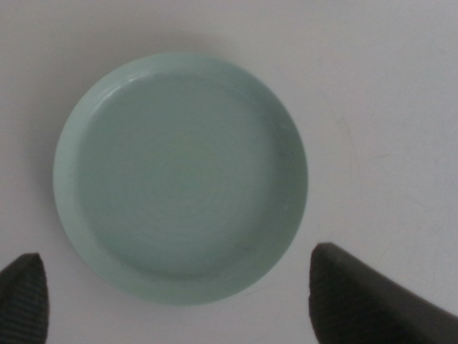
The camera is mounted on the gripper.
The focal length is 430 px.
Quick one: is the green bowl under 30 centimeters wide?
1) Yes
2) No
1)
